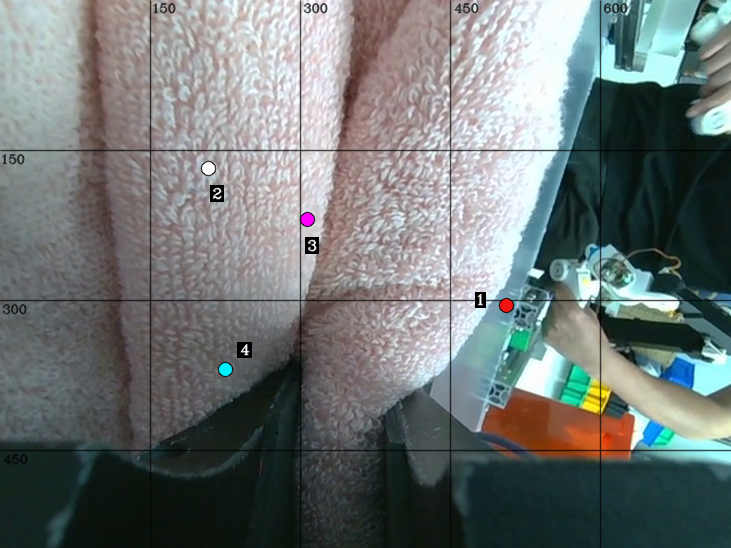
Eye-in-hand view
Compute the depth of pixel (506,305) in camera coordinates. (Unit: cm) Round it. 62
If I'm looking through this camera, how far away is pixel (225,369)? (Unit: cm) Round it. 10
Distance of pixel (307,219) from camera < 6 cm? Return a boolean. false
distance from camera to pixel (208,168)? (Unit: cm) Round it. 8
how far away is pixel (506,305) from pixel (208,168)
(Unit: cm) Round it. 58
